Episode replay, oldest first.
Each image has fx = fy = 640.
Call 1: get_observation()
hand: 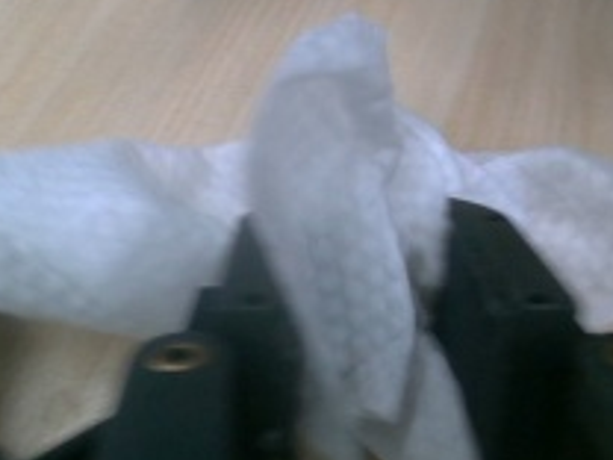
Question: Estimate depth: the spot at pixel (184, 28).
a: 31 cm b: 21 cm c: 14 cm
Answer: c

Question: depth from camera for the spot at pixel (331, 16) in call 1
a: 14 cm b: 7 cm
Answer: a

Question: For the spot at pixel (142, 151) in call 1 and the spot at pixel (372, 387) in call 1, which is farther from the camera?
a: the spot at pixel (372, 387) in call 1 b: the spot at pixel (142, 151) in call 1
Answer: b

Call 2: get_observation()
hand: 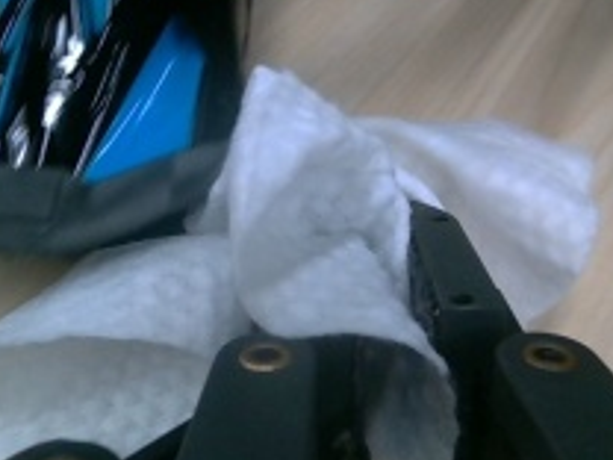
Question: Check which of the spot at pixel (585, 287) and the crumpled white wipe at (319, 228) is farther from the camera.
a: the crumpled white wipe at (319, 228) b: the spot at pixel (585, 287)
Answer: b

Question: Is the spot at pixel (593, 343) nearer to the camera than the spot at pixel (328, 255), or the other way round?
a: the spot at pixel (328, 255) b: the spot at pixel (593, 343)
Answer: a

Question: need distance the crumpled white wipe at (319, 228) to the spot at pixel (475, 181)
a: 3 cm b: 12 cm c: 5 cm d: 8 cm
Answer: a

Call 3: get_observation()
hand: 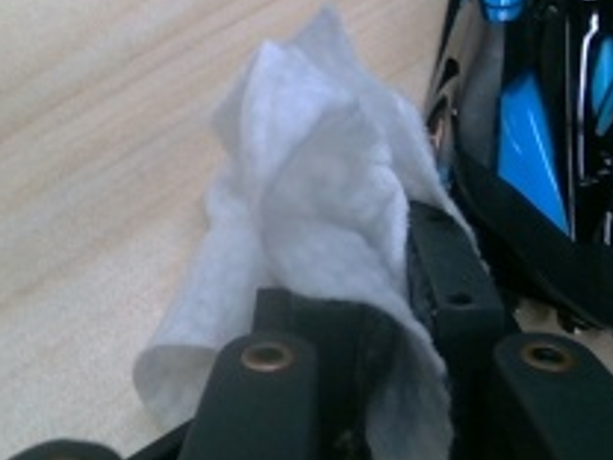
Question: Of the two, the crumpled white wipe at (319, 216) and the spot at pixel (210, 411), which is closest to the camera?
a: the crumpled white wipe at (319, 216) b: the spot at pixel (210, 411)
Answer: b

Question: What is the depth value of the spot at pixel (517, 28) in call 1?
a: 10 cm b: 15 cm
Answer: b

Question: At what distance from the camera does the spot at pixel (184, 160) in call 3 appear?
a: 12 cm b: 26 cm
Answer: a

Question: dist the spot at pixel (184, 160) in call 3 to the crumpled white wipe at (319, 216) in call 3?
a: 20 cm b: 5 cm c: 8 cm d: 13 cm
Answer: b

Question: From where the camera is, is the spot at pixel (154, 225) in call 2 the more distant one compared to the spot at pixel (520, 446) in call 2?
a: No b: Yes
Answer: b

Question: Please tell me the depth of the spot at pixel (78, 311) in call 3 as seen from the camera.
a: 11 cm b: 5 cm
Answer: a

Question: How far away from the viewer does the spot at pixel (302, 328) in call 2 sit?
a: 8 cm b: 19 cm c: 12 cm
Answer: a

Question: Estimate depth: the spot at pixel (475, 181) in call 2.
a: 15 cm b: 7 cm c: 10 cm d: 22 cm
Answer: c

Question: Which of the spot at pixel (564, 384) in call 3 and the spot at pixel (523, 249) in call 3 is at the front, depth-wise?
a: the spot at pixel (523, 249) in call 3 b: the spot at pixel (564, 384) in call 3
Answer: b

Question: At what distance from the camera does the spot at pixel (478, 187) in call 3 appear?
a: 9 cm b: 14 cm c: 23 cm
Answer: a

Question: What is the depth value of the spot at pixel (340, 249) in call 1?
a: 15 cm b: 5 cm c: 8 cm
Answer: c

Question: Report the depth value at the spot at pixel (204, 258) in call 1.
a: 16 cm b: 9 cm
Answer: b

